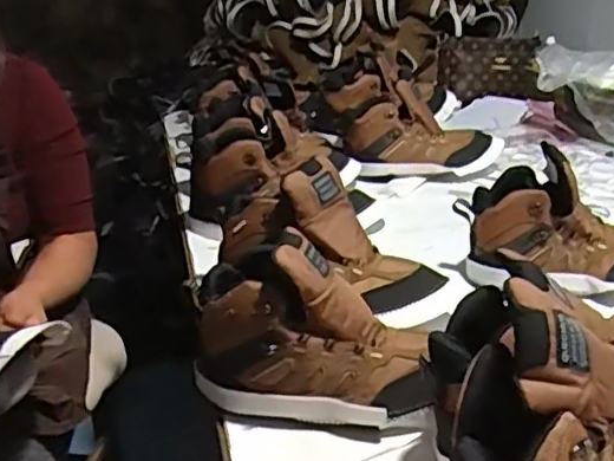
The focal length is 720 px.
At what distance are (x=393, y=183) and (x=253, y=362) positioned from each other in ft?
2.230

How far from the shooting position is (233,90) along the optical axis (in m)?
1.402

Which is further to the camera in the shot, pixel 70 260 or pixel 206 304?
pixel 70 260

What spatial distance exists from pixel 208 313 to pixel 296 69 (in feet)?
5.865

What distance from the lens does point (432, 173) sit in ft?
4.137

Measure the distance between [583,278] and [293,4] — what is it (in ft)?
5.777

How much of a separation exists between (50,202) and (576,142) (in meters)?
1.050

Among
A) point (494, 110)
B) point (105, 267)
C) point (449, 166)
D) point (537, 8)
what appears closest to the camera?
point (449, 166)

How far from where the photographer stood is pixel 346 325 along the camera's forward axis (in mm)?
646

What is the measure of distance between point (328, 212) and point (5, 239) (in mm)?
504

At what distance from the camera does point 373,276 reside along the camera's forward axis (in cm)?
80.6

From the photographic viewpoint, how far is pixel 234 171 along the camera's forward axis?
3.332ft

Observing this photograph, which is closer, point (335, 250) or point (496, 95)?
point (335, 250)

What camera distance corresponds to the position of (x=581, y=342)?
18.36 inches

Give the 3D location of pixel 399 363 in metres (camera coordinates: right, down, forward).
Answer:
(0.084, 0.121, 0.650)

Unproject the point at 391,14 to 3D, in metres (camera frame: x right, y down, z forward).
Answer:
(0.244, -0.623, 2.068)

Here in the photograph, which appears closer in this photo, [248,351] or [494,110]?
[248,351]

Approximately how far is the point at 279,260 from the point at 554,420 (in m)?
0.268

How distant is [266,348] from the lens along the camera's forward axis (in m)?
0.631

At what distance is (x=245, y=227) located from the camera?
2.706 ft

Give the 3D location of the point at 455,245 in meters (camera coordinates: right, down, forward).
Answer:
(0.215, 0.021, 1.034)

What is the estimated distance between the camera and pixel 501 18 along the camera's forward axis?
2.155 m

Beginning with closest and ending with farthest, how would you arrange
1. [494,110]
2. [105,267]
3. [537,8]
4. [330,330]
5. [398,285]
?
[330,330] < [398,285] < [494,110] < [105,267] < [537,8]
